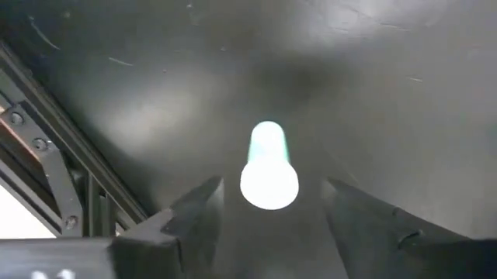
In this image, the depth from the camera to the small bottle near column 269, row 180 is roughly 11.7 cm.
